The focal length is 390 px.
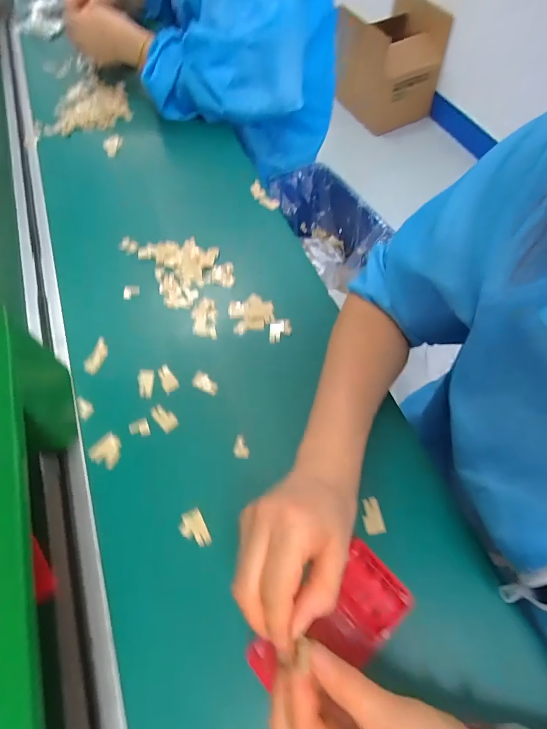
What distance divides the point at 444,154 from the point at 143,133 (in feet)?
5.03

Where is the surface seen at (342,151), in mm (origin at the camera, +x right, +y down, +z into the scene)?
(283, -882, 1626)

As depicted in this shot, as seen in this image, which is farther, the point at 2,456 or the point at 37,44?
the point at 37,44

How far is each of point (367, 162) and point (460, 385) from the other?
5.443 ft

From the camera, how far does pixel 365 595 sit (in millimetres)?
312

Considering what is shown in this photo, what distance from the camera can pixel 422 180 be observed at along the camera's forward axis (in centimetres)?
176.9

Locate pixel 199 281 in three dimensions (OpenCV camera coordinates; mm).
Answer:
(-90, -102, 482)

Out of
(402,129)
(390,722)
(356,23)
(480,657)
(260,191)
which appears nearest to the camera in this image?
(390,722)

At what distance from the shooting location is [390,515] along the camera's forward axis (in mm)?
382

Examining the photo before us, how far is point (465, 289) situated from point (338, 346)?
0.11 m

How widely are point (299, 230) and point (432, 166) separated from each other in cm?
125.3

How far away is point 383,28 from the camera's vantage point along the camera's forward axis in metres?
1.43

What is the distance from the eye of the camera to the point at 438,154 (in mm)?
1711

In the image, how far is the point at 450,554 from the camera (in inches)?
14.25

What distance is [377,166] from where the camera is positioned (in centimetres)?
170.0

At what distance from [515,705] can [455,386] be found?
0.23 meters

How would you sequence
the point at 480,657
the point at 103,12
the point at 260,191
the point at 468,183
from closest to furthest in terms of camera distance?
1. the point at 468,183
2. the point at 480,657
3. the point at 260,191
4. the point at 103,12

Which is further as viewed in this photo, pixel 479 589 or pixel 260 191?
pixel 260 191

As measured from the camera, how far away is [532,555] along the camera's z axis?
0.25 m

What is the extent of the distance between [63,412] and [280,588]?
27.5 centimetres

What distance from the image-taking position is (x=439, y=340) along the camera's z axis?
1.235ft

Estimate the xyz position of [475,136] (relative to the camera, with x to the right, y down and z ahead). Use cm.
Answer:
(87.5, -98.8, 170.1)

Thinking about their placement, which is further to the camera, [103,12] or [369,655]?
[103,12]
